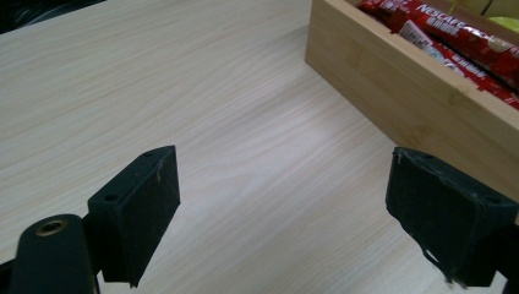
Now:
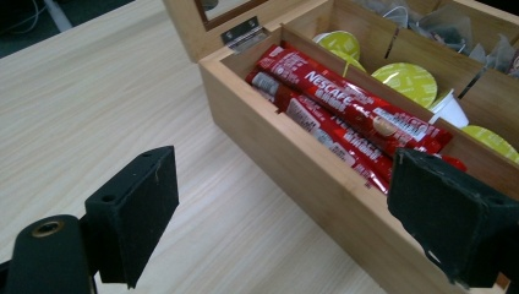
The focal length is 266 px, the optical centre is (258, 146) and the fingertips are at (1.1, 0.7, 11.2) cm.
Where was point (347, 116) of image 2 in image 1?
[458, 39]
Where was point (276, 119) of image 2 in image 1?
[389, 38]
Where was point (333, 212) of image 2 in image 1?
[430, 126]
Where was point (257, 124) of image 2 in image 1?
[367, 45]
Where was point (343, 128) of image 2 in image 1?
[450, 52]
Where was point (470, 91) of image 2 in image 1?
out of view
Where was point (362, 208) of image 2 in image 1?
[473, 108]
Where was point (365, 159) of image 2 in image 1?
[472, 76]
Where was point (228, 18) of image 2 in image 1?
out of view
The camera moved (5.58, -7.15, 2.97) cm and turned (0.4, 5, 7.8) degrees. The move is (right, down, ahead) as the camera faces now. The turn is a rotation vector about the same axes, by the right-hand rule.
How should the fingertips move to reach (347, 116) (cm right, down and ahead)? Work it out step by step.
Same point in image 1: (458, 39)
Lens distortion: small
Without the rotation = (458, 39) rotated by (-0.4, -5, -7.8) degrees = (408, 24)
Parallax in y = 24 − 116 = -92 px
Pixels from centre = 24 − 146 = -122 px
Depth = (focal length × move down − pixels from centre × move ahead) / parallax = (266 × (-7.15) − (-122) × 2.97) / (-92) = (-1901.9 − (-362.34)) / (-92) = -1539.56 / (-92) = 16.7 cm
Right of the camera = (x − centre x) × depth / focal length = (347 − 258) × 16.7 / 266 = 5.6 cm
Down from the camera = (y − centre y) × depth / focal length = (116 − 146) × 16.7 / 266 = -1.9 cm
From the fingertips = (right, down, depth) − fingertips = (5.6, -1.9, 16.7) − (1.1, 0.7, 11.2) = (4.5, -2.6, 5.5) cm
Between the fingers? no
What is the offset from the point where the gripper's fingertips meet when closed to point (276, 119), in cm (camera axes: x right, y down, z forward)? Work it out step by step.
Same point in image 1: (389, 38)
Lens distortion: small
Without the rotation = (389, 38) rotated by (-0.4, -5, -7.8) degrees = (346, 29)
Parallax in y = 29 − 119 = -90 px
Pixels from centre = 29 − 146 = -117 px
Depth = (focal length × move down − pixels from centre × move ahead) / parallax = (266 × (-7.15) − (-117) × 2.97) / (-90) = (-1901.9 − (-347.49)) / (-90) = -1554.41 / (-90) = 17.3 cm
Right of the camera = (x − centre x) × depth / focal length = (276 − 258) × 17.3 / 266 = 1.2 cm
Down from the camera = (y − centre y) × depth / focal length = (119 − 146) × 17.3 / 266 = -1.8 cm
From the fingertips = (right, down, depth) − fingertips = (1.2, -1.8, 17.3) − (1.1, 0.7, 11.2) = (0.1, -2.5, 6.1) cm
Between the fingers? no
